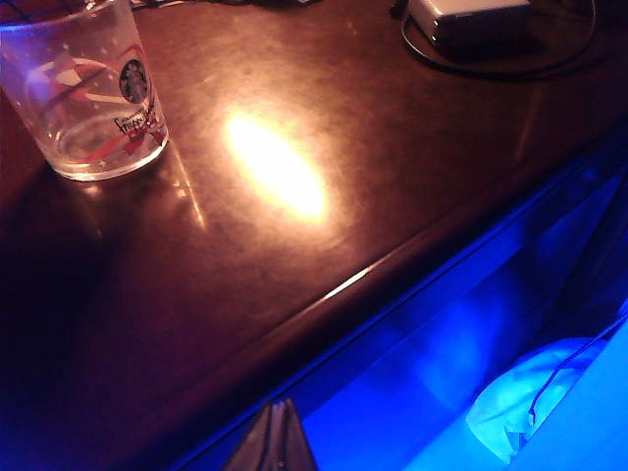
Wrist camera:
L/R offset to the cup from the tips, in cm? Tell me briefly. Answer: Close to 12.0 cm to the left.
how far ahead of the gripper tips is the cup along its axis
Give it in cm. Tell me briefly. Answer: 17.3 cm more.
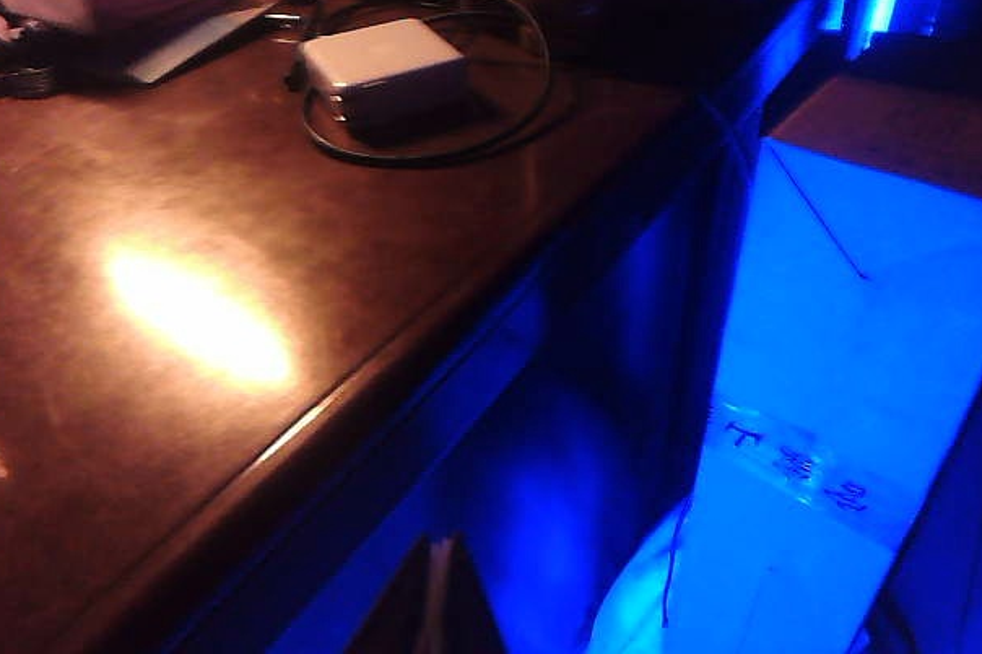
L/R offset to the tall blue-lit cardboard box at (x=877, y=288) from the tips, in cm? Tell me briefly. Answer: Close to 17.0 cm to the right.
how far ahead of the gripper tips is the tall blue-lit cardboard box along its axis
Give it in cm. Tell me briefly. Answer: 21.9 cm more.
